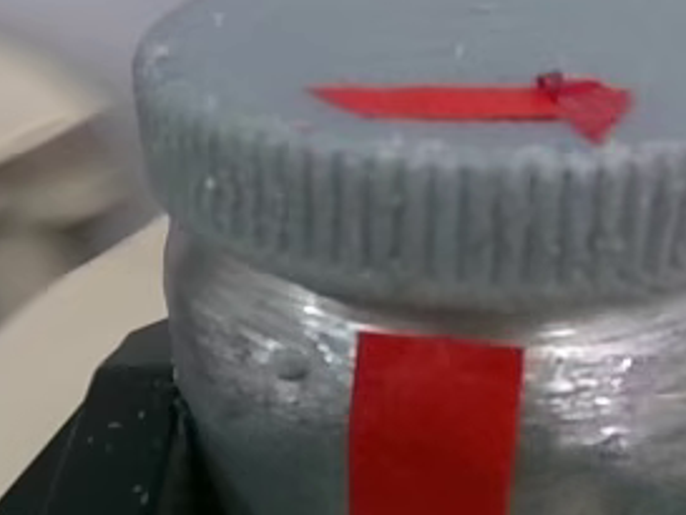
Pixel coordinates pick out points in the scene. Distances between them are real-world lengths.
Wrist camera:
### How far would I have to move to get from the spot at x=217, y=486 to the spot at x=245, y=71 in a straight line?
2.9 centimeters

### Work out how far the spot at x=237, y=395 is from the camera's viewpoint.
6.4 centimeters

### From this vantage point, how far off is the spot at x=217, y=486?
7.1 centimeters

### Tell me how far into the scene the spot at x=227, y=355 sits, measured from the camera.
6.3 centimeters

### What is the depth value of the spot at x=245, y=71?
6.3 centimeters

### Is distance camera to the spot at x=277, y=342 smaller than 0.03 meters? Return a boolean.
false

